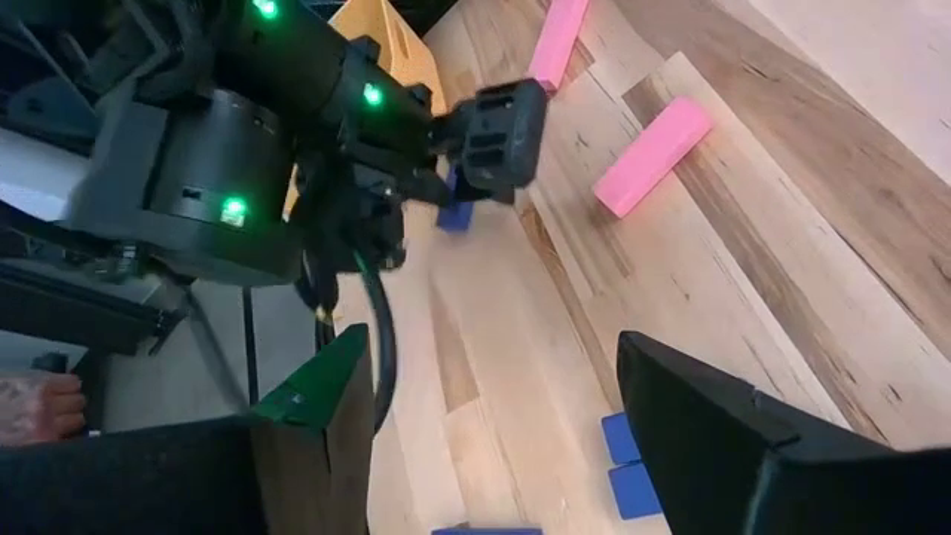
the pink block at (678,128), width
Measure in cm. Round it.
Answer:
3
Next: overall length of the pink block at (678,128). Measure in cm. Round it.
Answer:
8
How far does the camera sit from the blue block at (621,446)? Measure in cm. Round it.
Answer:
25
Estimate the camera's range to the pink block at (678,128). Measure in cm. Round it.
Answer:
28
